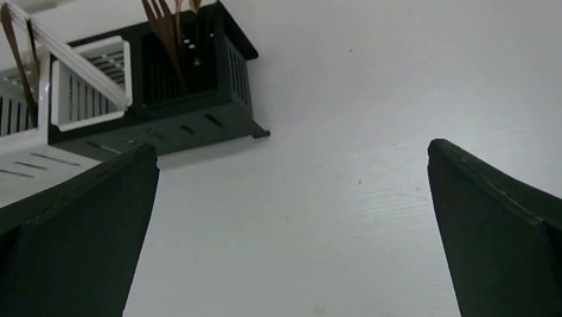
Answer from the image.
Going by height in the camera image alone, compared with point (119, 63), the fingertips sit lower.
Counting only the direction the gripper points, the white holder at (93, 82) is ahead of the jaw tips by 0.237 metres.
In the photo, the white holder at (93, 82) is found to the left of the gripper.
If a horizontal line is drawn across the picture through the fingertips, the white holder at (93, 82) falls above it.
